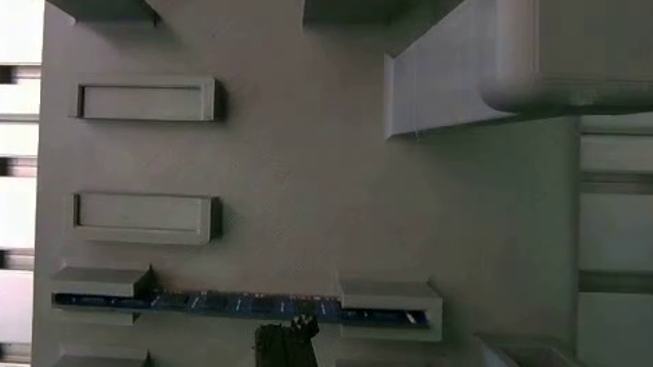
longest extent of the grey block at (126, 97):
2.2 in.
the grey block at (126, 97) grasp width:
0.7 in.
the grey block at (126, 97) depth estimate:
8.5 in.
